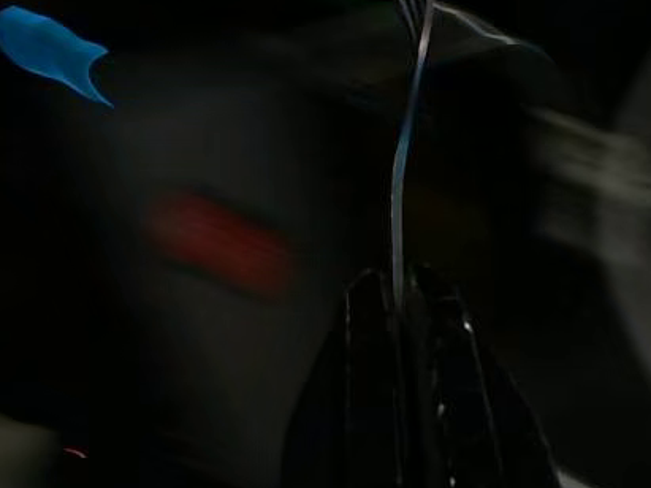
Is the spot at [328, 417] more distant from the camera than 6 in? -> no
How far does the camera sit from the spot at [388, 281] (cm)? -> 10.7 cm
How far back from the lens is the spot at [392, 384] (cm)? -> 8.3 cm
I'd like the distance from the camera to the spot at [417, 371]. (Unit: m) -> 0.085 m
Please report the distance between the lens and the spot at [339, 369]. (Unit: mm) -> 88 mm
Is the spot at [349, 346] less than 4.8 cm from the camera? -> no
